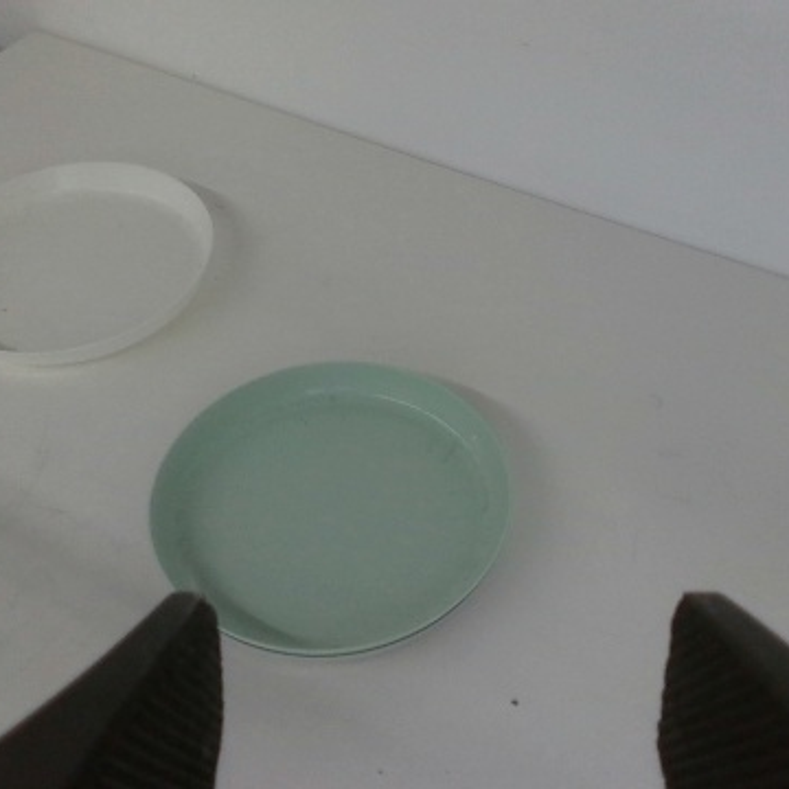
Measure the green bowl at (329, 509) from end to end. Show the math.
True size: about 18.3 cm
Opposite edges: (150, 509), (509, 509)
Apparent size = 509 - 150 = 359 px
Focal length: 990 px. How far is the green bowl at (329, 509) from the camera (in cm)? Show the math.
Distance = focal length * true size / apparent size = 990 * 18.3 / 359 = 50.5 cm
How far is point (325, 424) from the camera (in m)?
0.556
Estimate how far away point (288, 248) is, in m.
0.658
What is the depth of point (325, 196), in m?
0.691
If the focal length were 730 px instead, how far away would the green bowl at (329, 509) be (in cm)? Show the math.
Distance = focal length * true size / apparent size = 730 * 18.3 / 359 = 37.2 cm
